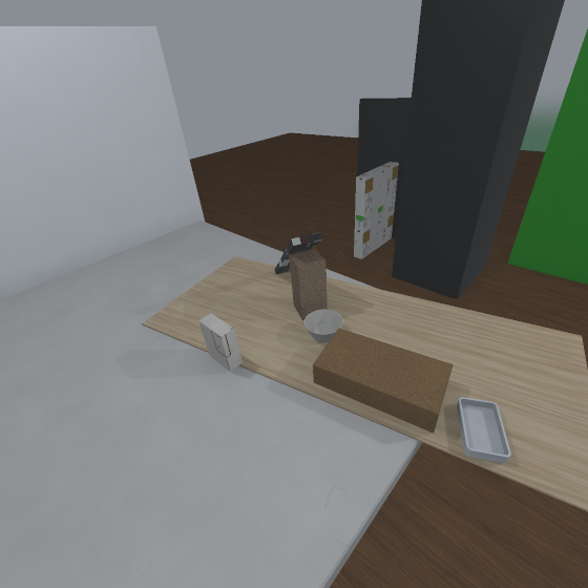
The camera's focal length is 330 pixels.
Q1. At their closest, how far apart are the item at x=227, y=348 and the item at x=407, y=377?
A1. 11 cm.

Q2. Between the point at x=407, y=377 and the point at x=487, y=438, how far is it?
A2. 10 cm.

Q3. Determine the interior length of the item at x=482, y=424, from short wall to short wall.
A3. 6 cm.

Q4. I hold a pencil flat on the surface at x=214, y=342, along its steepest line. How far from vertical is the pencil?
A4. 0°.

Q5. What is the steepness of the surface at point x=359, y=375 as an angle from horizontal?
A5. 1°.

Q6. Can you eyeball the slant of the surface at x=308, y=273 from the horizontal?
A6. 90°.

